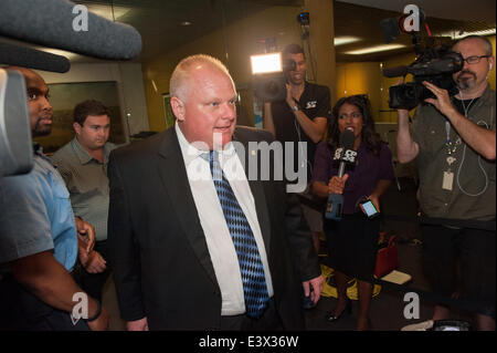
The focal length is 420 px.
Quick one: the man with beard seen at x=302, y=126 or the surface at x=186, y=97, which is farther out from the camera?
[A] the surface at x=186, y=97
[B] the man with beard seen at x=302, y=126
B
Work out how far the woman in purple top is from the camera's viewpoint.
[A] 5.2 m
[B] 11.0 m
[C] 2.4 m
C
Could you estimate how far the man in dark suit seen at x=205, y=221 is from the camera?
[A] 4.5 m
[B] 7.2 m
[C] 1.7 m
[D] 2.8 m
C
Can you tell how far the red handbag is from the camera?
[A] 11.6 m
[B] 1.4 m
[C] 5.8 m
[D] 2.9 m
D
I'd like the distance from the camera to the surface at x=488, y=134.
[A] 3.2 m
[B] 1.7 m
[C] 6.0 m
B
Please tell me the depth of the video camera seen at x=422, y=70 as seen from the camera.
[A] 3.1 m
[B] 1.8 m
B
